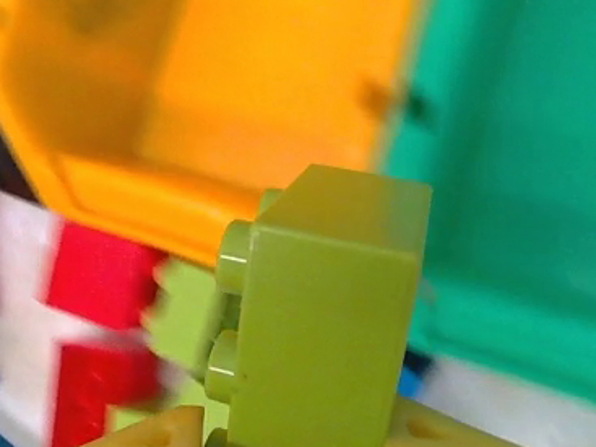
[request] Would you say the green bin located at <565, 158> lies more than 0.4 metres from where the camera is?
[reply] no
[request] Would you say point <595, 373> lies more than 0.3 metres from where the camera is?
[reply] no
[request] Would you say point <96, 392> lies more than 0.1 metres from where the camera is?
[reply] yes
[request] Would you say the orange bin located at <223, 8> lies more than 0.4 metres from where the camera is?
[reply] no
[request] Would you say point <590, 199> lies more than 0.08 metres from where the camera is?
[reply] yes
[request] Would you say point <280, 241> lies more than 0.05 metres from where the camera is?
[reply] yes
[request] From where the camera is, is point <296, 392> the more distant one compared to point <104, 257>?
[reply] no
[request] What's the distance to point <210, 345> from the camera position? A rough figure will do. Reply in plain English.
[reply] The distance between the camera and point <210, 345> comes out to 0.20 metres.
